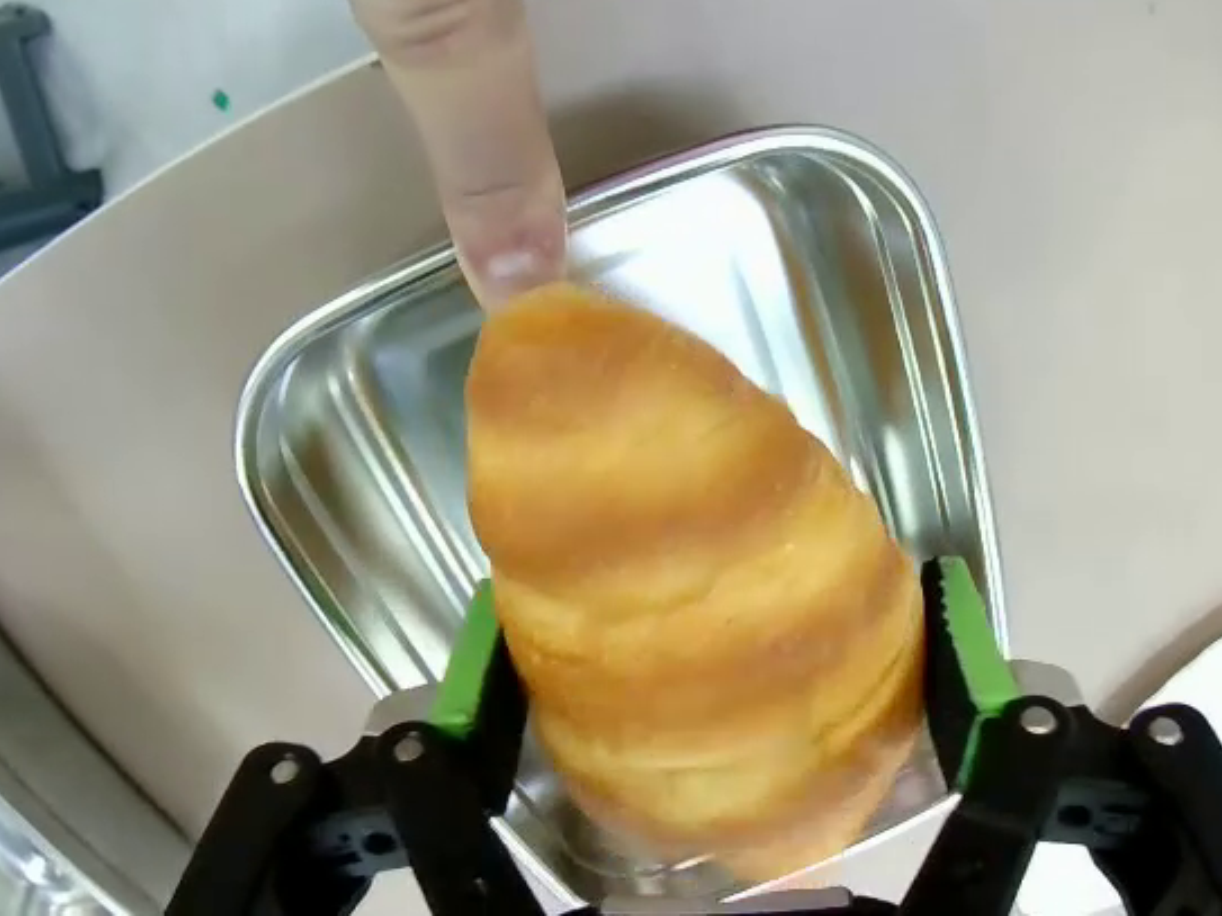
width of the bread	5.6cm
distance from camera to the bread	10.0cm
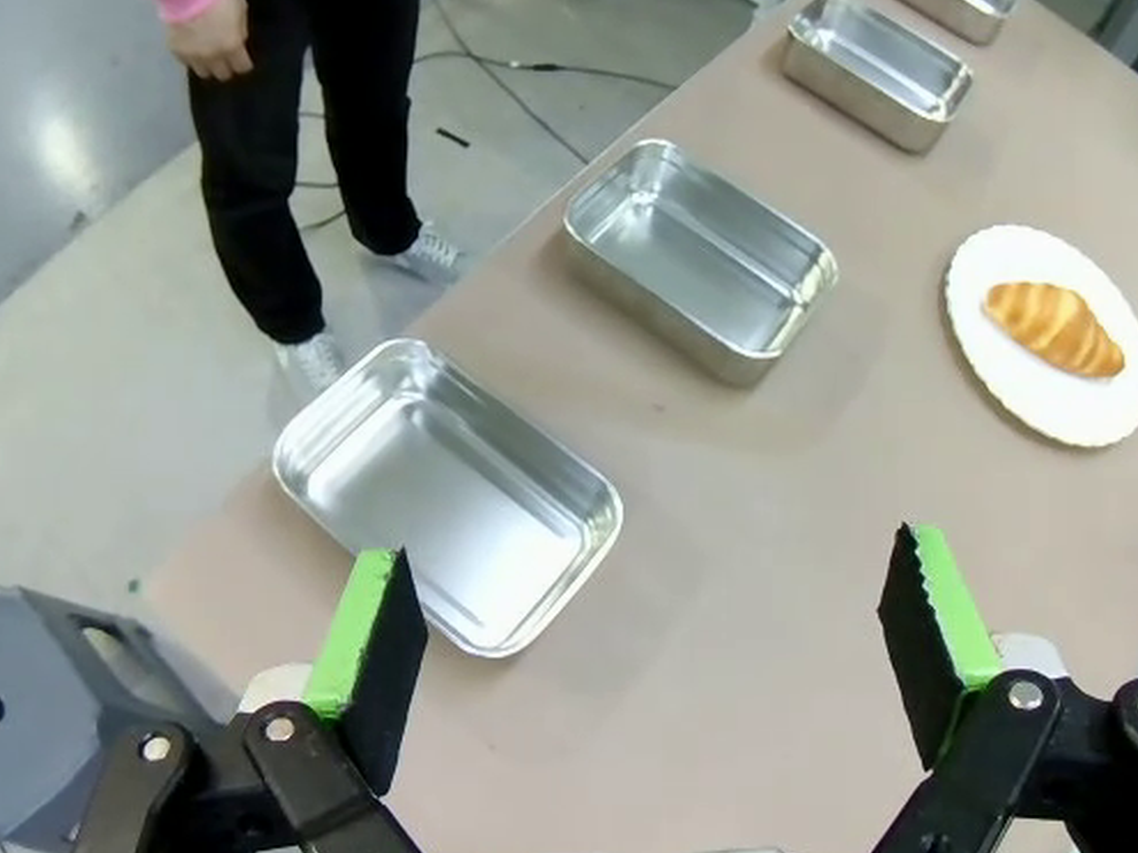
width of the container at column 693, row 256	18.5cm
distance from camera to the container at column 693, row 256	64.4cm
